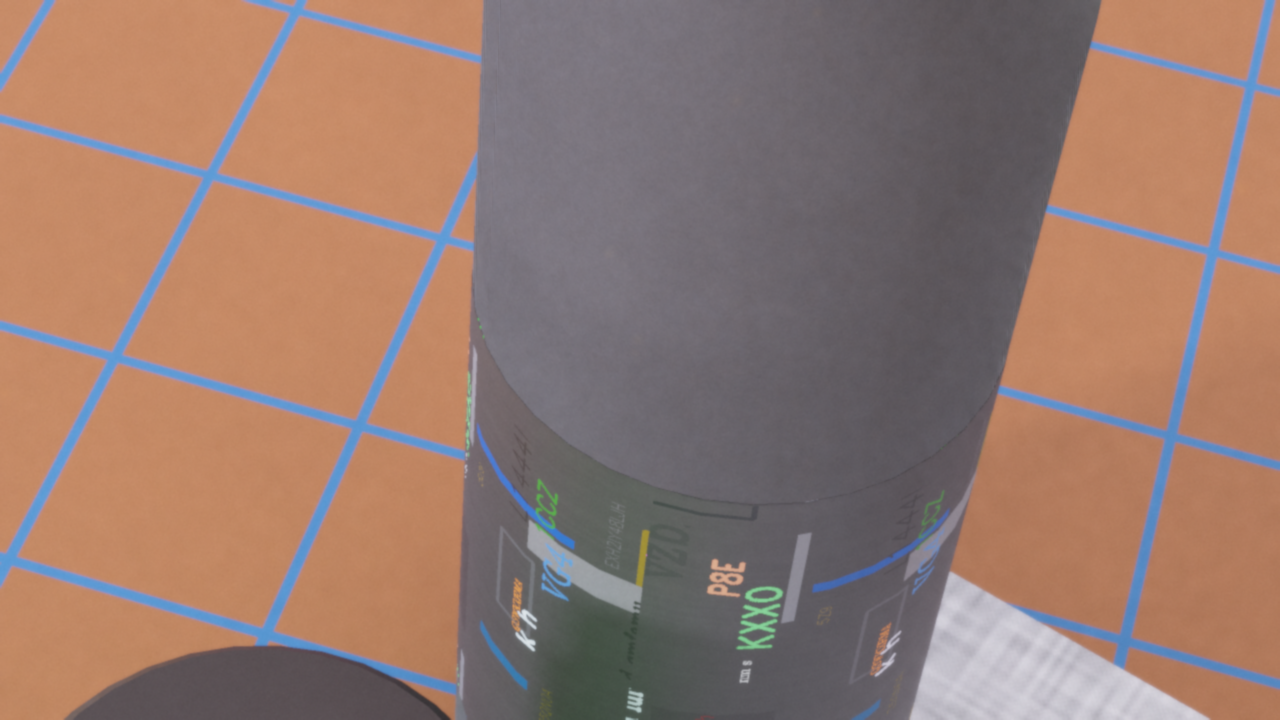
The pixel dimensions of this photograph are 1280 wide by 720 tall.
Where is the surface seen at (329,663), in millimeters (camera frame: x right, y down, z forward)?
(-47, 46, 450)

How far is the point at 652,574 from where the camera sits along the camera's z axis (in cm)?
47.3

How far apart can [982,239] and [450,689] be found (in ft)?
0.742

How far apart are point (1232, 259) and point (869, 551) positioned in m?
0.254

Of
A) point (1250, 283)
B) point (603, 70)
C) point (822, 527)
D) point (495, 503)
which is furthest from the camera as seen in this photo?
point (1250, 283)

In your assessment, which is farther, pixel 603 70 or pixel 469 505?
pixel 469 505

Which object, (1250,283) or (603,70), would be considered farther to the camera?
(1250,283)

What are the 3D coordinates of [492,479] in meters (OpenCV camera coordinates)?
(-0.024, 0.020, 0.491)

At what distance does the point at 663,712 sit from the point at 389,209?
0.219 m

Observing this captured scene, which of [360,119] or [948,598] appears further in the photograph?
[360,119]

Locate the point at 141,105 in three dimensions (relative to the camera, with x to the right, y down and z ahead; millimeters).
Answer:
(-118, -60, 706)

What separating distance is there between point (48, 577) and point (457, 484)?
3.50 inches

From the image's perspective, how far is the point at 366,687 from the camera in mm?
448

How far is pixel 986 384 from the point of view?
18.28 inches

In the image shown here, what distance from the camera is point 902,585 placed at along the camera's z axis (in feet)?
1.613

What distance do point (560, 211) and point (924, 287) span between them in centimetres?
5.3

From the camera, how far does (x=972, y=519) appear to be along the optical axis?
0.648 m

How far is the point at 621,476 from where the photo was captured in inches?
17.99

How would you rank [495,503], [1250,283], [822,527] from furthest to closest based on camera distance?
[1250,283] → [495,503] → [822,527]

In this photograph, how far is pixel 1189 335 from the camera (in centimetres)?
68.4

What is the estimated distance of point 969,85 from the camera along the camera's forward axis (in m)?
0.396

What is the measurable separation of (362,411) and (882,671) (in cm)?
18.0

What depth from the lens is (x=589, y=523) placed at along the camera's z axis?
1.545 ft
